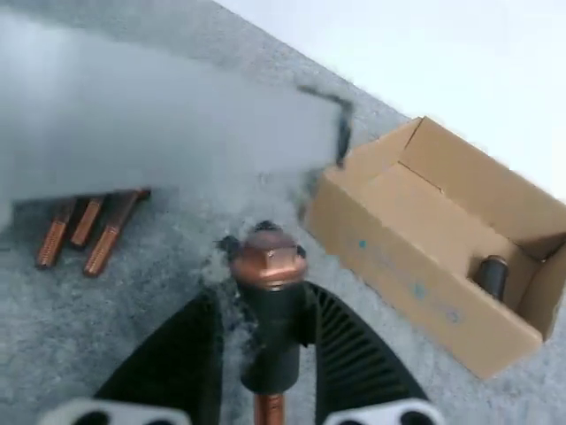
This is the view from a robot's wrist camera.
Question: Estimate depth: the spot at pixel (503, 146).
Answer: Close to 42.7 centimeters.

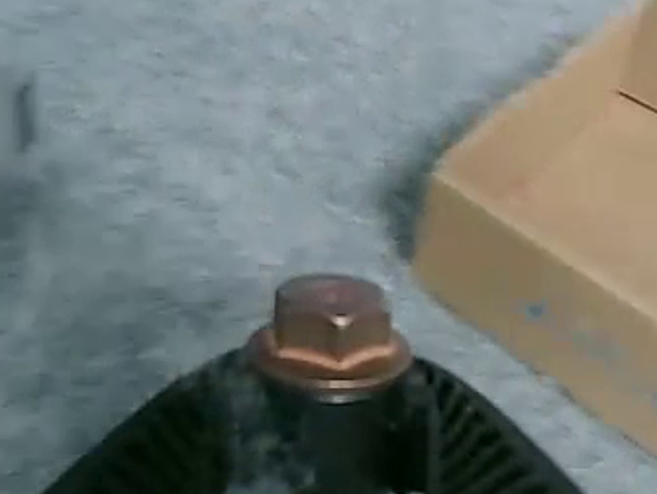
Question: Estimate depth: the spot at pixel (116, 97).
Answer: Close to 35.1 centimeters.

